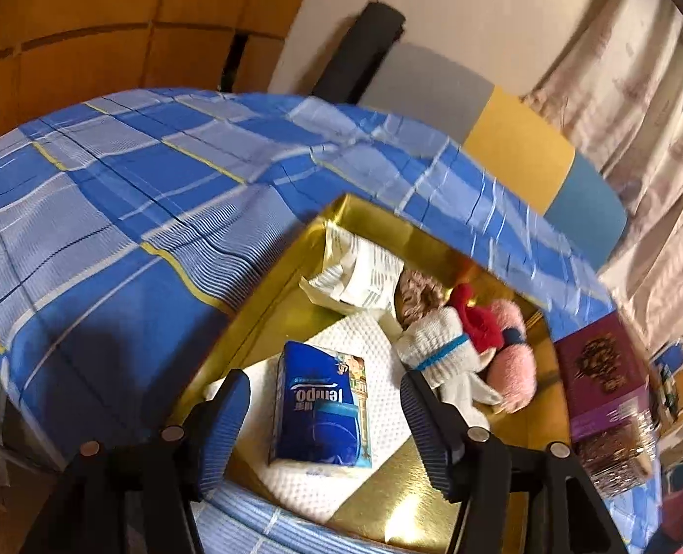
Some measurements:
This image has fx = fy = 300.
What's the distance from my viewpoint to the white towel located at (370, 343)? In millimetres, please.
206 mm
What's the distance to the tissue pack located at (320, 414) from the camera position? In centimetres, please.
14.2 cm
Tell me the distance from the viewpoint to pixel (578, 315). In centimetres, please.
57.8 cm
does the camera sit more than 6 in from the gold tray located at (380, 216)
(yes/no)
yes
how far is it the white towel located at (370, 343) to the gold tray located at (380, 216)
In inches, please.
6.2 in
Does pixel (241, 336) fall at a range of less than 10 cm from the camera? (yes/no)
no
